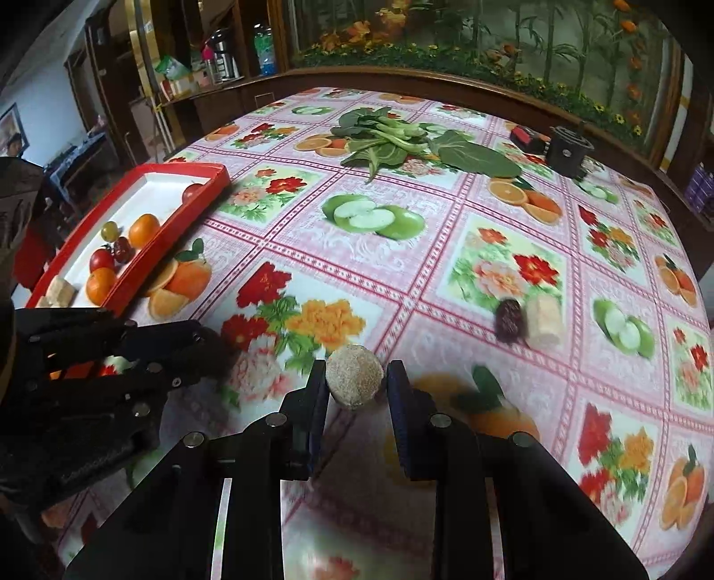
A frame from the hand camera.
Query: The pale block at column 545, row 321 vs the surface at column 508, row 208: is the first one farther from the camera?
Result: No.
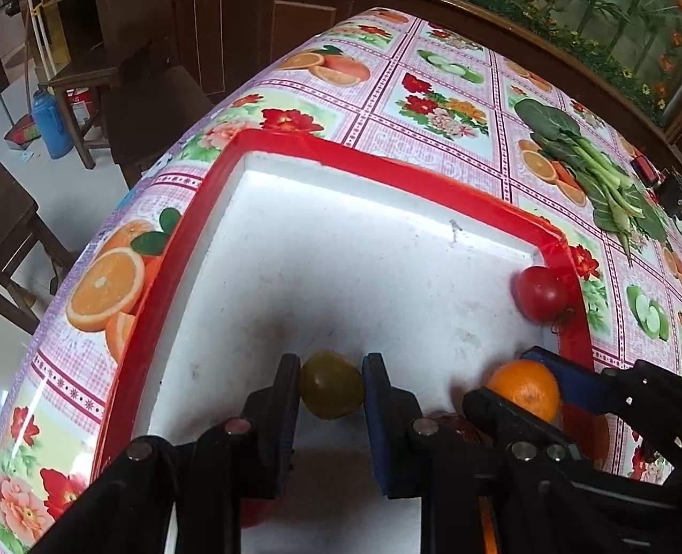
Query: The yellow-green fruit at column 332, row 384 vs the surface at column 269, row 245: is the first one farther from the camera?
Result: No.
